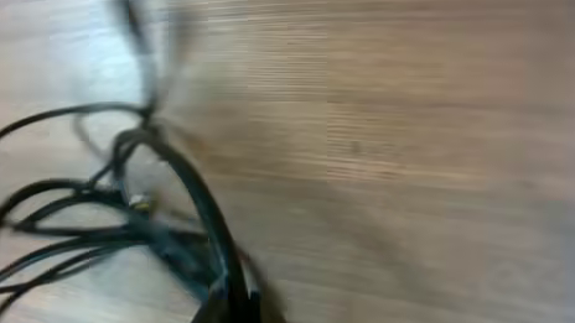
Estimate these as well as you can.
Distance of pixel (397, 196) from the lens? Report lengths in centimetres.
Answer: approximately 28.2 centimetres
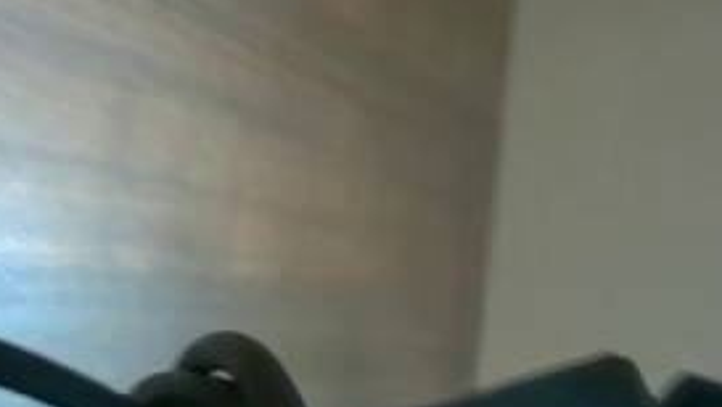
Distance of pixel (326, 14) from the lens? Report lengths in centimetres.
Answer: approximately 64.1 centimetres
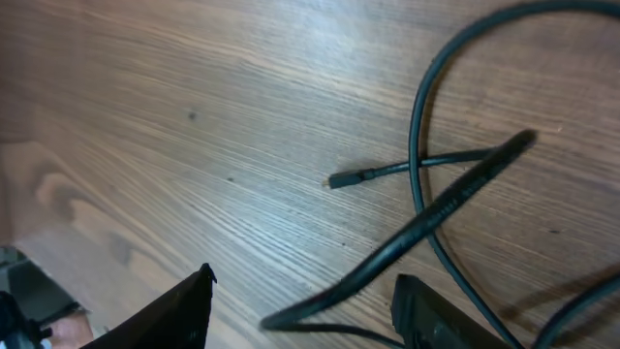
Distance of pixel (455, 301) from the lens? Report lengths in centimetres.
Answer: approximately 19.7 centimetres
